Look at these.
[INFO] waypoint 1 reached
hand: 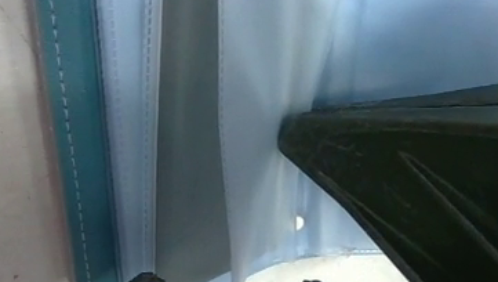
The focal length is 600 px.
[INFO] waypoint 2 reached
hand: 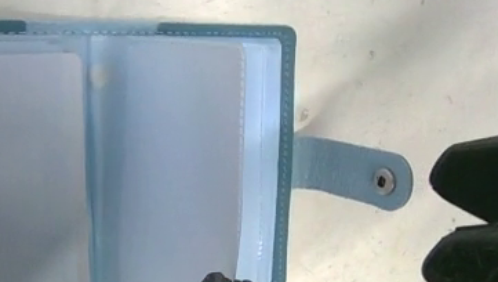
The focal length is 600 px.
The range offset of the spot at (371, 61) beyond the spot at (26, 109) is 97 mm.
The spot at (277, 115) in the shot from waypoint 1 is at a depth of 178 mm.
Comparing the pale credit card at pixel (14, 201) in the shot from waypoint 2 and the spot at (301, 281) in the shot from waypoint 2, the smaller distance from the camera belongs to the pale credit card at pixel (14, 201) in the shot from waypoint 2.
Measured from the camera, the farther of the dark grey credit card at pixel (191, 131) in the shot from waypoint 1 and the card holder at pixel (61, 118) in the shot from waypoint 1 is the dark grey credit card.
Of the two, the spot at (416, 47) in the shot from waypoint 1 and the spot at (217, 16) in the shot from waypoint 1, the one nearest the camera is the spot at (217, 16) in the shot from waypoint 1.
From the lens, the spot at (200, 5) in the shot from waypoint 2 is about 202 mm away.
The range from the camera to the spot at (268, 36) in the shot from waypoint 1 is 168 mm.
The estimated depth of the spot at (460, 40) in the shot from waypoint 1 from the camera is 192 mm.
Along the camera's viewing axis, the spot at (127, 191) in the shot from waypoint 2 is 191 mm out.
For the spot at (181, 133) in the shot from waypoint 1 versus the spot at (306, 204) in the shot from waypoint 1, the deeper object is the spot at (306, 204) in the shot from waypoint 1.
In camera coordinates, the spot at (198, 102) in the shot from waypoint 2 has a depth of 201 mm.
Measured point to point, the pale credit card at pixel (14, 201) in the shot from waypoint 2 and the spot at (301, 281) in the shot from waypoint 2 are 141 mm apart.
